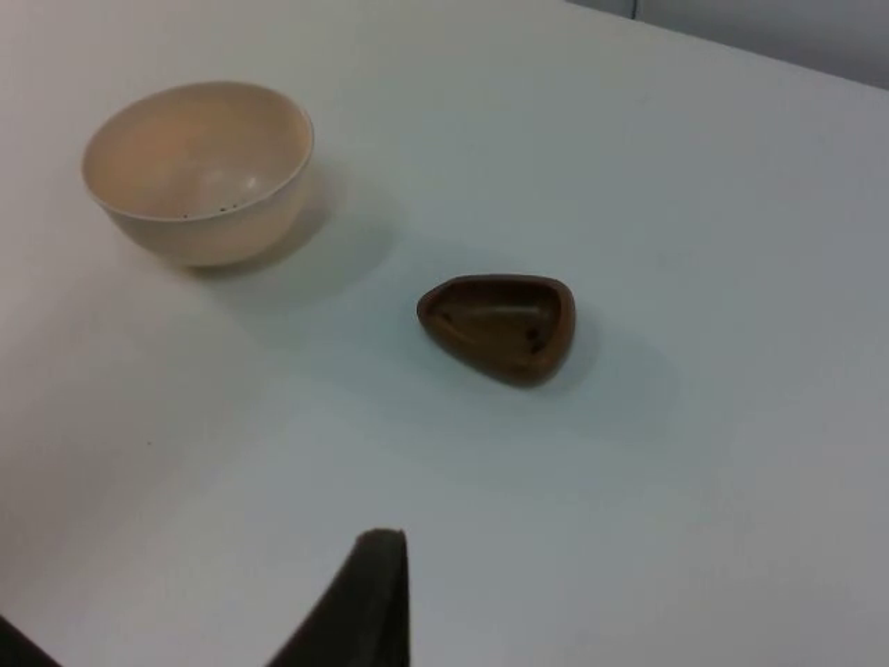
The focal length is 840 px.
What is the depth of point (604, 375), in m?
0.487
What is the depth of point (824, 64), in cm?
70.9
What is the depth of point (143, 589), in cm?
41.2
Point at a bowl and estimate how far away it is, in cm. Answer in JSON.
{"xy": [196, 170], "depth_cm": 59.6}
